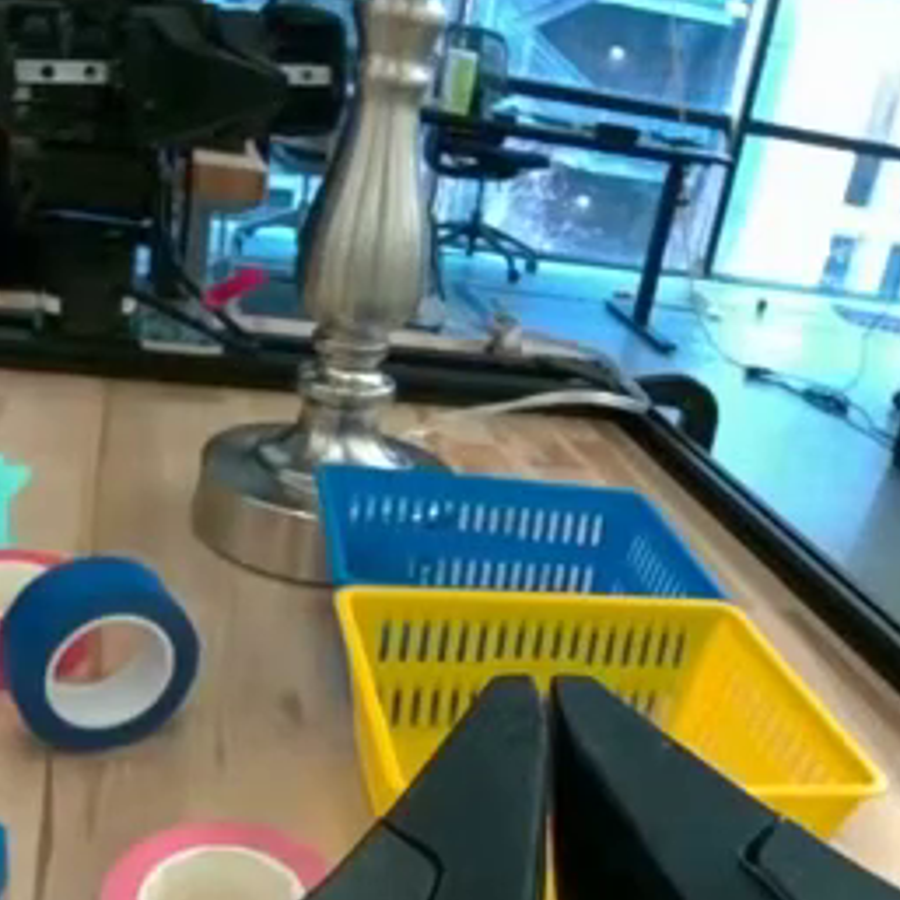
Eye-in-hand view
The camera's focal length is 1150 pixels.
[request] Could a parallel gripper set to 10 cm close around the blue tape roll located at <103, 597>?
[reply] Yes.
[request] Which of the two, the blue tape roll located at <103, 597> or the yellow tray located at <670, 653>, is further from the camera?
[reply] yellow tray
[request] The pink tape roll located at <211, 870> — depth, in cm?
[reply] 31.0
